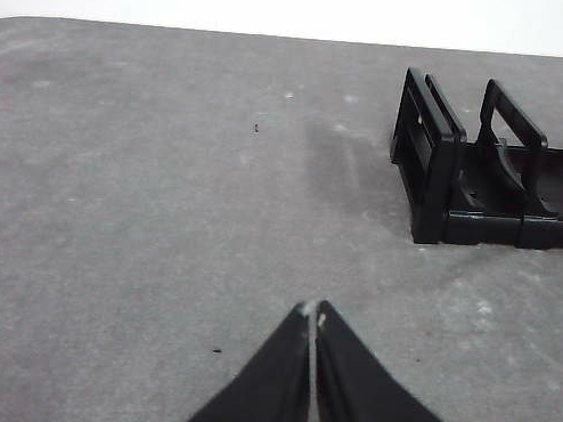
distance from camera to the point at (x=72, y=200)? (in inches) 14.2 inches
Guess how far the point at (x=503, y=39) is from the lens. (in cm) 69.5 centimetres
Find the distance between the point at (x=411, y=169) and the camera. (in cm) 38.4 centimetres
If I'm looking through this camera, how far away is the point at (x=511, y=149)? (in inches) 16.4 inches
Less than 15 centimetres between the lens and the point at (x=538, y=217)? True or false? false
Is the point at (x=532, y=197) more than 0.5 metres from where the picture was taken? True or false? false
